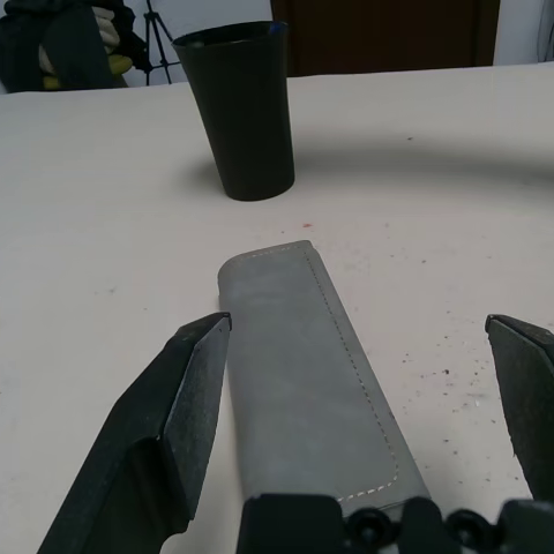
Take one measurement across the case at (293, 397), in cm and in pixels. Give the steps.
Real size ≈ 5.7 cm
Edges: (234, 425), (369, 363)
Apparent size = √((369 - 234)² + (425 - 363)²) = 149 px
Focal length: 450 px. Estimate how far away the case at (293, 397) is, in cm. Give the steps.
Distance = focal length × real size / apparent size = 450 × 5.7 / 149 = 17.2 cm
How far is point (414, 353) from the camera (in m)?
0.213
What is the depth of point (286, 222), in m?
0.324
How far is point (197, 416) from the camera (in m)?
0.091
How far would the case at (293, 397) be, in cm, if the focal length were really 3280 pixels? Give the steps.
Distance = focal length × real size / apparent size = 3280 × 5.7 / 149 = 125.5 cm
